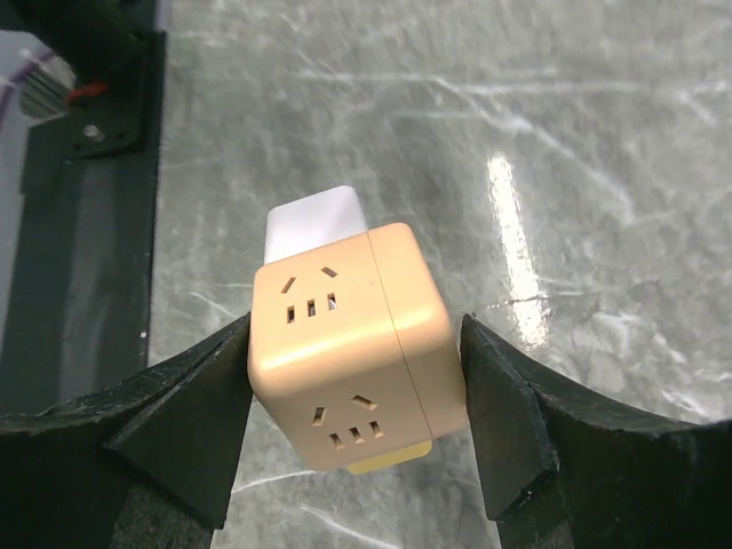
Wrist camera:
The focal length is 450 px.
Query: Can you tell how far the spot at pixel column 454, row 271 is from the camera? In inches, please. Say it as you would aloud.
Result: Eleven inches
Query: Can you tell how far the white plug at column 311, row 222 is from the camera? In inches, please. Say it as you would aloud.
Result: Eight inches
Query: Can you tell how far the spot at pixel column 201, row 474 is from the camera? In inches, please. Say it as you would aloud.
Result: Four inches
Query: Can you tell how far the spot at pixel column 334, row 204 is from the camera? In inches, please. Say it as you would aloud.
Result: Eight inches
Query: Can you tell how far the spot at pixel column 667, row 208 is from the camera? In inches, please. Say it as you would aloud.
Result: Ten inches
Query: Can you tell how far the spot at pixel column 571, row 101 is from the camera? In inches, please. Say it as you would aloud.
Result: Eleven inches
